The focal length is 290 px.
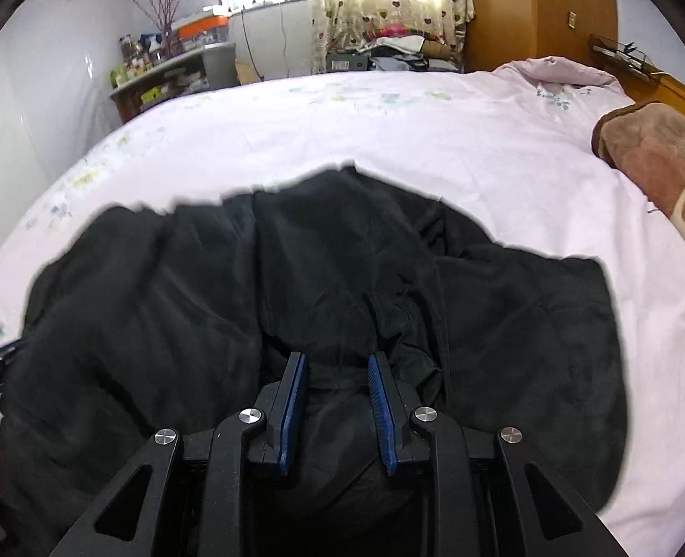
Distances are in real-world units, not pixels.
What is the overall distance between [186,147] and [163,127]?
0.26 m

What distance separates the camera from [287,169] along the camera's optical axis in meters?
0.31

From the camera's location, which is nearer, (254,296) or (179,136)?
(254,296)

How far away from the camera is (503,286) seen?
0.14 m

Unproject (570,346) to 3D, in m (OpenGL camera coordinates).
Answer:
(0.119, -0.034, -0.110)

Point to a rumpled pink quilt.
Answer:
(561, 77)

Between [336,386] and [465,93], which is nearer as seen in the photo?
[336,386]

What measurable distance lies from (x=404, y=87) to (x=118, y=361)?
2.474ft

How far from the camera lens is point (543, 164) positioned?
30.4cm

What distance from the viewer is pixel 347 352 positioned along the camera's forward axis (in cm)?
12.1

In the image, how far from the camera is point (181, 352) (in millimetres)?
116

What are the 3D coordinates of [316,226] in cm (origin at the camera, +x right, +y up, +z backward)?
(-1.4, 2.9, -15.7)

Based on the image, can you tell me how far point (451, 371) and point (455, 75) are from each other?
99.6cm

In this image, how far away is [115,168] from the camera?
1.326ft

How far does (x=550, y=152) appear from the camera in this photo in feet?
1.10

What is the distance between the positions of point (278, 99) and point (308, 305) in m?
0.60

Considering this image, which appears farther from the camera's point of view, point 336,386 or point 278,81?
point 278,81

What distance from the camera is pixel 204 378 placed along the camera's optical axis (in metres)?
0.11
